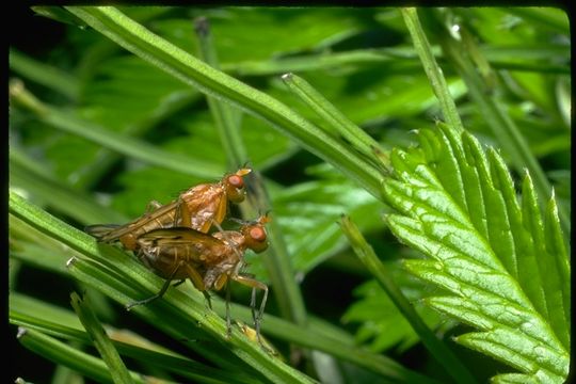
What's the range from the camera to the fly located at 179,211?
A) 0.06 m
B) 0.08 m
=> B) 0.08 m
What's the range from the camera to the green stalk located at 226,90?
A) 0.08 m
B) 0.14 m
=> A) 0.08 m
